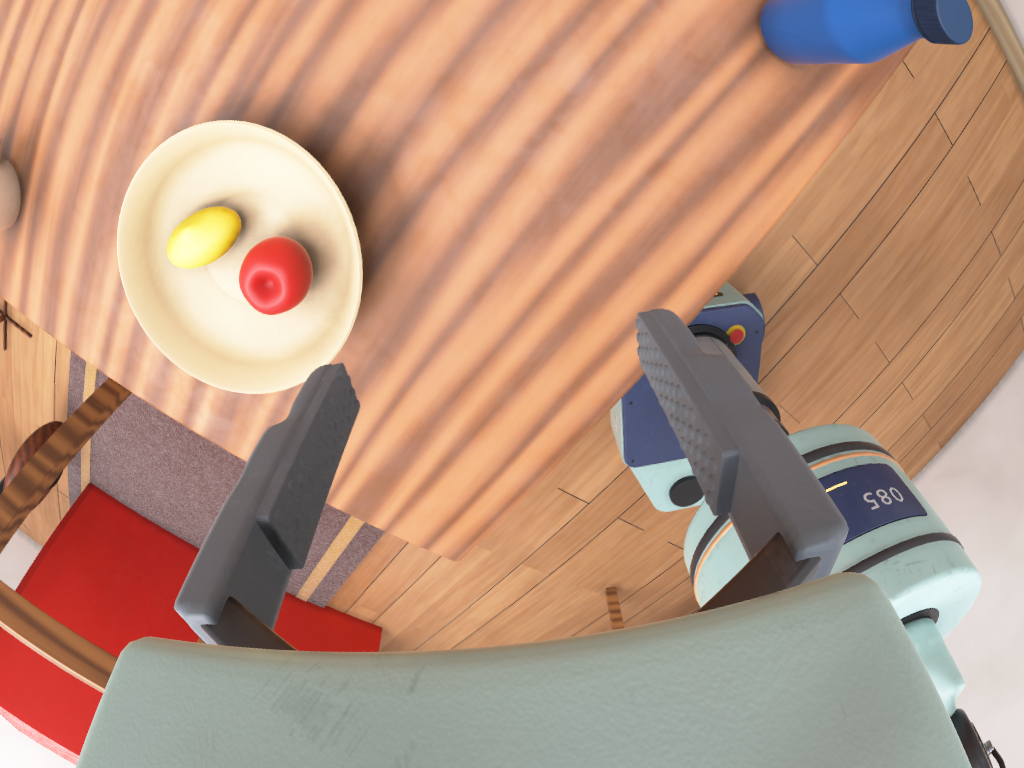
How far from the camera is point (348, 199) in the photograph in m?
0.333

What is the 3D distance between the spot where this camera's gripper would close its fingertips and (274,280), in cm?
24.1

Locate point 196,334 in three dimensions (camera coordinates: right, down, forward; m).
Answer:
(-0.266, -0.042, 0.357)

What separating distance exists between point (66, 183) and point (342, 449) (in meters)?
0.447

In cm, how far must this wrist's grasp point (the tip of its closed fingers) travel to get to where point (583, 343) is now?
27.6

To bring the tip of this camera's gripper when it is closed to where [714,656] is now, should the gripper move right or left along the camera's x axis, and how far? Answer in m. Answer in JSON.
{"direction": "right", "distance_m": 0.022}

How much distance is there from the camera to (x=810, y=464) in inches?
19.37

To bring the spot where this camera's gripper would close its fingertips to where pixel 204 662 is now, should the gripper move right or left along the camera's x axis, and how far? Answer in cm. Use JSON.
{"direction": "left", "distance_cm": 2.7}

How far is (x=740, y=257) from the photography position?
0.364 meters

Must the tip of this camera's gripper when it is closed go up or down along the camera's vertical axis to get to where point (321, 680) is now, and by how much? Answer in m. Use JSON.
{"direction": "down", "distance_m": 0.034}

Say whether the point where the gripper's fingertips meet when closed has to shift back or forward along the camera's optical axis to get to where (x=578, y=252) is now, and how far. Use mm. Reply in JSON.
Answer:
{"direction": "forward", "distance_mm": 227}

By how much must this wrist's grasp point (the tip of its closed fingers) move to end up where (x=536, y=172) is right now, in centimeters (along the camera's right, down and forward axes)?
(2.3, -14.4, 19.4)

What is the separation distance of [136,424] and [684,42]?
5.770ft

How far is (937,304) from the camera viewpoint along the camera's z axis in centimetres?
119.3

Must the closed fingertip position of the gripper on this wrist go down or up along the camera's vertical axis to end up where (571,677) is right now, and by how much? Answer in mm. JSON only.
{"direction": "down", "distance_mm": 30}

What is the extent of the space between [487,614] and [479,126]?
1.921 m

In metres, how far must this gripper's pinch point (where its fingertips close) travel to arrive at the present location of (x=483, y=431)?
0.315

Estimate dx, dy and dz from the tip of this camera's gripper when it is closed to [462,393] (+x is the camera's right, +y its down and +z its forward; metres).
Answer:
(-0.037, 0.014, 0.289)

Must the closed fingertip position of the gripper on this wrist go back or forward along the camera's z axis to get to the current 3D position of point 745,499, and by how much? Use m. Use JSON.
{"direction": "back", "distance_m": 0.058}

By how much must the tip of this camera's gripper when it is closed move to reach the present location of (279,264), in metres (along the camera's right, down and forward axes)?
(-0.149, -0.073, 0.163)
